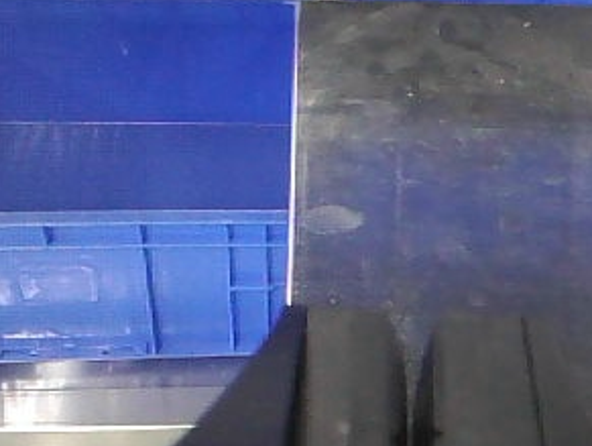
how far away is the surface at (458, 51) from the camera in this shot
Roughly 49.4 cm from the viewpoint.

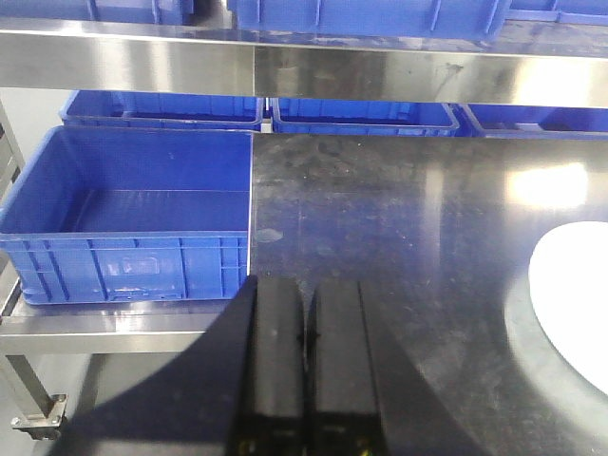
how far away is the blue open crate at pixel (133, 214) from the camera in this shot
Roughly 100.6 cm from the viewpoint.

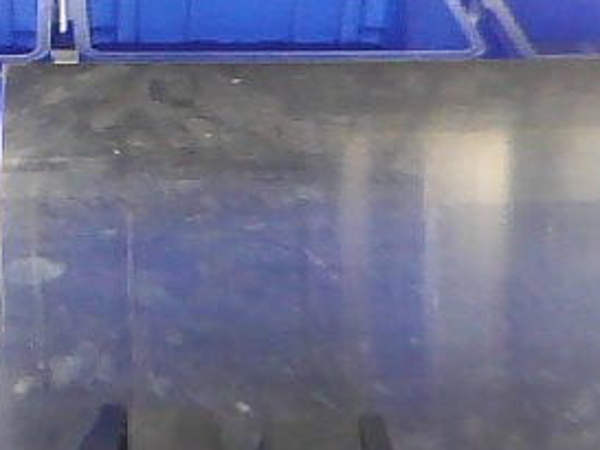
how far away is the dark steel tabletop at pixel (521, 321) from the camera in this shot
Roughly 44.5 cm from the viewpoint.

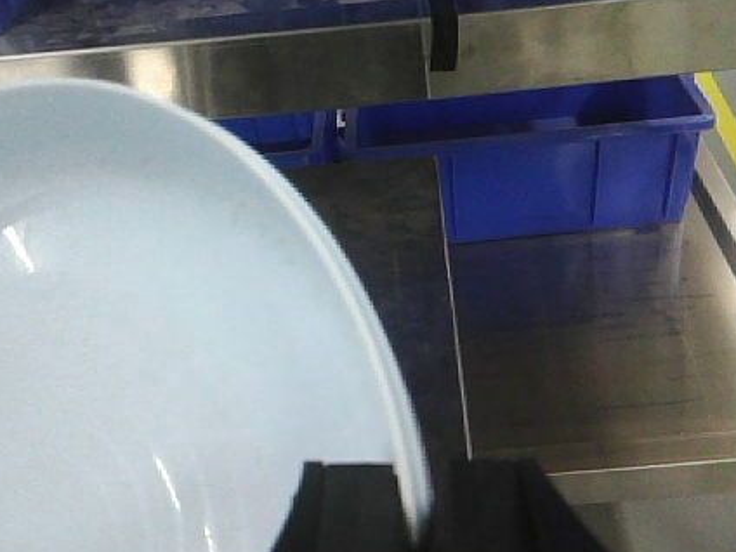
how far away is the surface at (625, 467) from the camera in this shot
Roughly 87.8 cm from the viewpoint.

